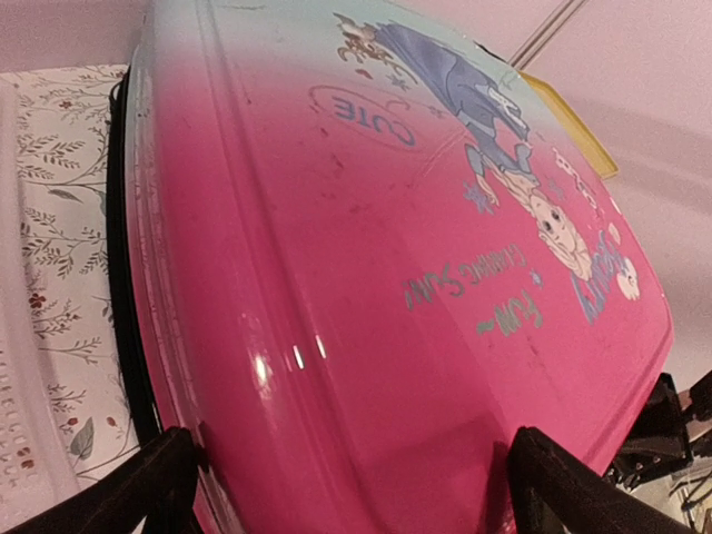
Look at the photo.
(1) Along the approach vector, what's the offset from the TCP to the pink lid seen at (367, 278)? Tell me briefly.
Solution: It's 3cm.
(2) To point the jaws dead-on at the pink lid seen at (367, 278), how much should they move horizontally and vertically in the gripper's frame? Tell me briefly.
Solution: 0cm right and 4cm up in the tool frame.
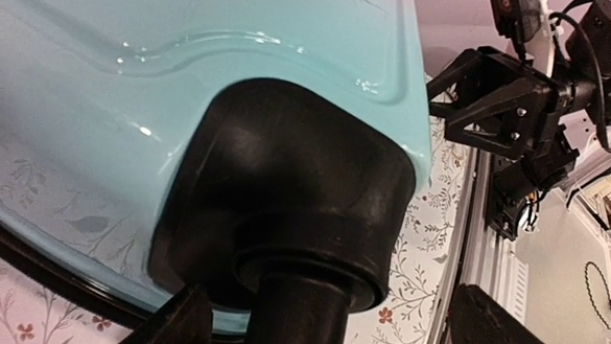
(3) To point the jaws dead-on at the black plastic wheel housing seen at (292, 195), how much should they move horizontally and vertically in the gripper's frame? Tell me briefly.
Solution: 1cm left and 4cm up in the tool frame.
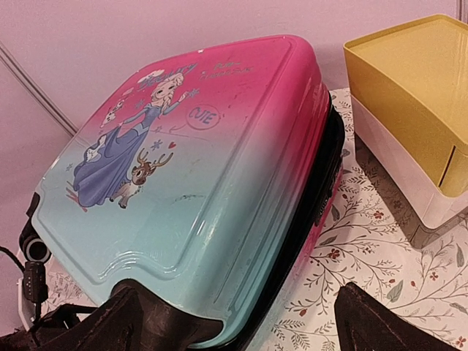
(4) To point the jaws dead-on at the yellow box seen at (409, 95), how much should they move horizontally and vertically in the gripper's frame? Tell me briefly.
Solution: 15cm right and 8cm up in the tool frame.
